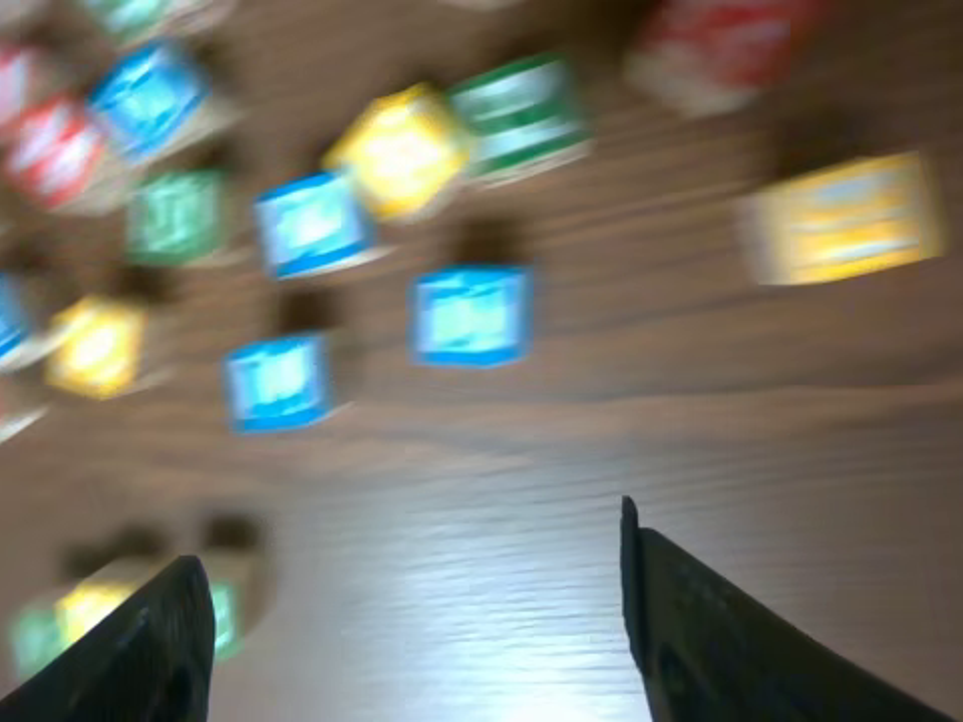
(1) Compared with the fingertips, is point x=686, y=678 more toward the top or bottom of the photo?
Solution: Point x=686, y=678 is closer to the bottom edge than the fingertips.
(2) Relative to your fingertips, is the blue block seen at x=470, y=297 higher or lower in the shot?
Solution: The blue block seen at x=470, y=297 is higher in the shot.
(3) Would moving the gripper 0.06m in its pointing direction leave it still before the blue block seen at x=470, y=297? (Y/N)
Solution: Y.
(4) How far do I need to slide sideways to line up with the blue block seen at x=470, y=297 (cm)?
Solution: I'd say 2.2cm right.
